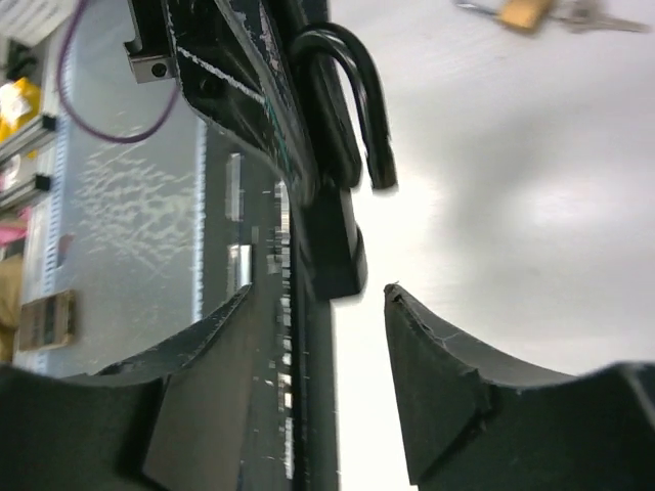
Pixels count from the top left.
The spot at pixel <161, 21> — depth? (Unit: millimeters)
About 156 mm from the camera.

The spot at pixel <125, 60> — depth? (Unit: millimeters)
About 577 mm from the camera.

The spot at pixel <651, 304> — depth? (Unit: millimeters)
About 213 mm from the camera.

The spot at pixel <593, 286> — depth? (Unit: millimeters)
About 229 mm from the camera.

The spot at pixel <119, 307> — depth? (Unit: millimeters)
About 497 mm from the camera.

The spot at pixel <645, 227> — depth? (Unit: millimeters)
About 219 mm from the camera.

